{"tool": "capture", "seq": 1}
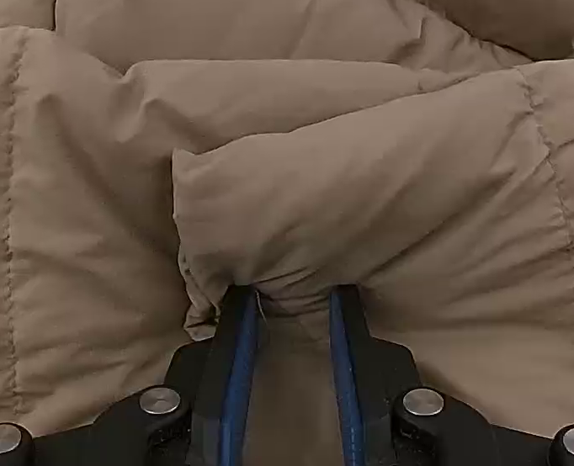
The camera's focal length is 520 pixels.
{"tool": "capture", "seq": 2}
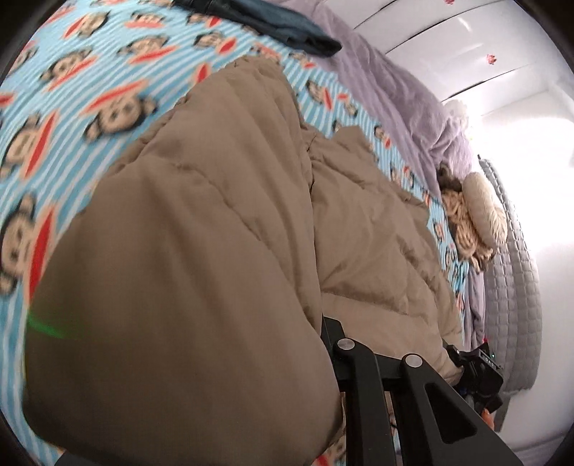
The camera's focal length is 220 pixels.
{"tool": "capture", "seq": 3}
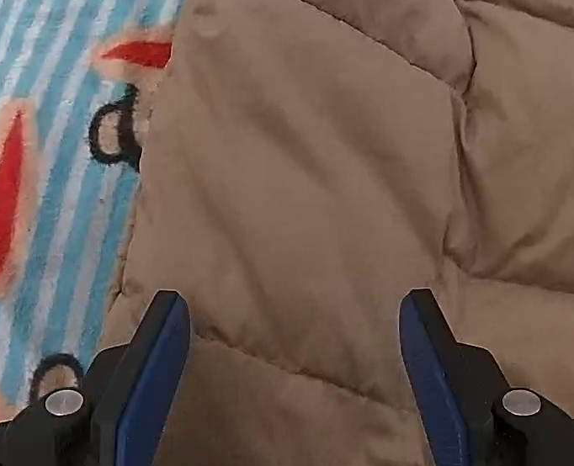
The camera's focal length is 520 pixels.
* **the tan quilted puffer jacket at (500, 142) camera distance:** 17.4 cm.
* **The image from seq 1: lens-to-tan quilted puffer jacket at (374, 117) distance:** 10.3 cm.
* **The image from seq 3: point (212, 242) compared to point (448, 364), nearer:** Point (448, 364).
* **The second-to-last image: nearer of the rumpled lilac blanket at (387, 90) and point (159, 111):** Point (159, 111).
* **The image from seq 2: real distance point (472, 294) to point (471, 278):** 7.2 cm.
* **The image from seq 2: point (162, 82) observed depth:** 15.8 cm.
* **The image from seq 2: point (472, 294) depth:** 70.2 cm.
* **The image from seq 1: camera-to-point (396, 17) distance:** 12.3 cm.
